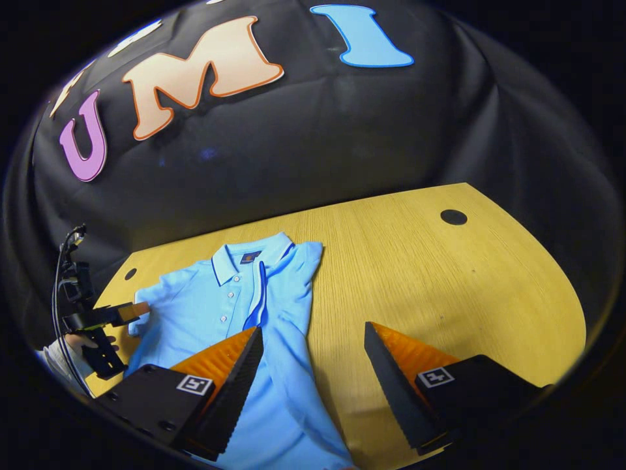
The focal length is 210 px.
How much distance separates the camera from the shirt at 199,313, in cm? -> Close to 27.6 cm.
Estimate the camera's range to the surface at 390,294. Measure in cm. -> Maybe 23.3 cm.
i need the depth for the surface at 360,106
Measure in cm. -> That's 34.1 cm.
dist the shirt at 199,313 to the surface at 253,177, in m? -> Roughly 0.319 m.
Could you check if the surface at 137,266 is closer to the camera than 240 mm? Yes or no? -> no
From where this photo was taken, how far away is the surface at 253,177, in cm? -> Around 41.8 cm.
